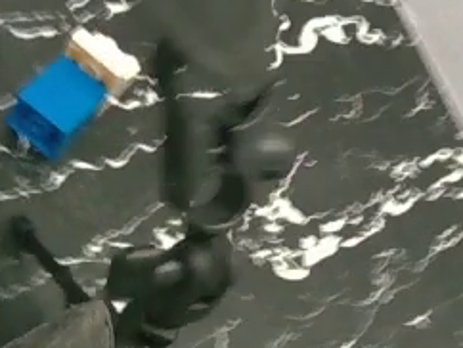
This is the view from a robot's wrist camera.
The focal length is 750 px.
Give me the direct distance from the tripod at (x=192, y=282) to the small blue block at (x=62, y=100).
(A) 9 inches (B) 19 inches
(A)
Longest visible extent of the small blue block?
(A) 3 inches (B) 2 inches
(B)
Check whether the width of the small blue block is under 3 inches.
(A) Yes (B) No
(A)
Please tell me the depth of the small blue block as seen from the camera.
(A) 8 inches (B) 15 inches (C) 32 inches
(B)
